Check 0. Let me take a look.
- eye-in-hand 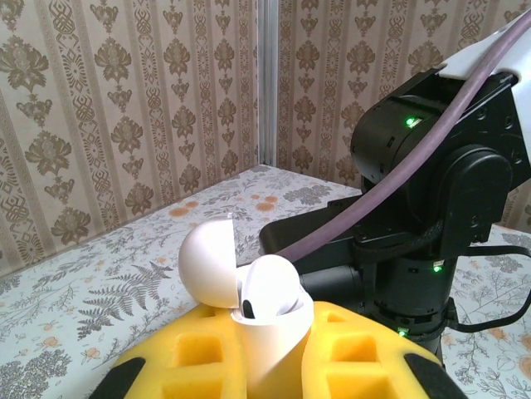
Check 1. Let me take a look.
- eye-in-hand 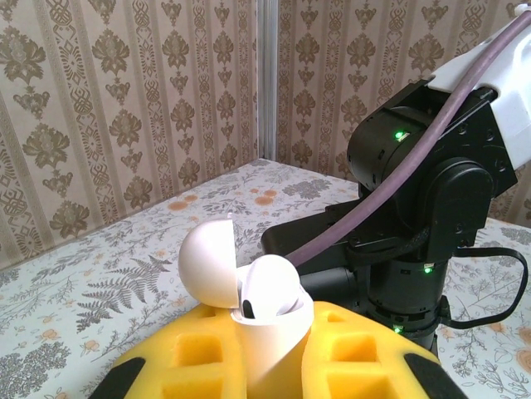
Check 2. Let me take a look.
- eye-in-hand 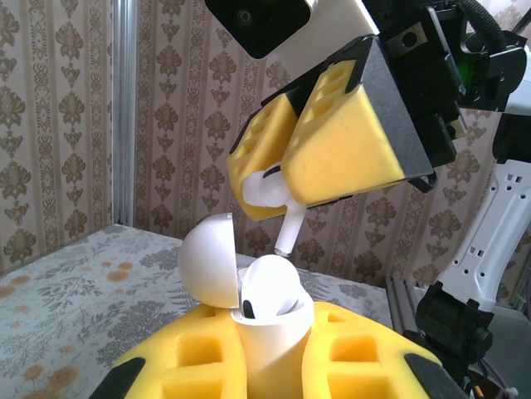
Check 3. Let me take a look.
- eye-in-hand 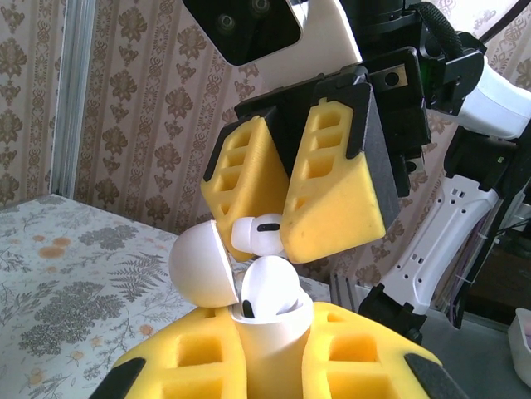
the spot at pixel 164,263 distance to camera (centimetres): 65
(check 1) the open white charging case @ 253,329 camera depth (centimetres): 7
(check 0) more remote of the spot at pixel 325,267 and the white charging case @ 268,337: spot at pixel 325,267
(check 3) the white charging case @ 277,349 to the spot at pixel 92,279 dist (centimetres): 56
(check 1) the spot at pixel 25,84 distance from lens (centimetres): 48
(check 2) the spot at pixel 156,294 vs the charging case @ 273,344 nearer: charging case @ 273,344
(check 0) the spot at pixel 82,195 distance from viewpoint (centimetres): 59
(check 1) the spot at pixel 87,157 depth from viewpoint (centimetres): 58
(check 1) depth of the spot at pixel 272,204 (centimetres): 69
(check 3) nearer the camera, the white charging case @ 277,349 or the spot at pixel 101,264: white charging case @ 277,349
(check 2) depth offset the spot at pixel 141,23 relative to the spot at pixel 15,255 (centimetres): 14
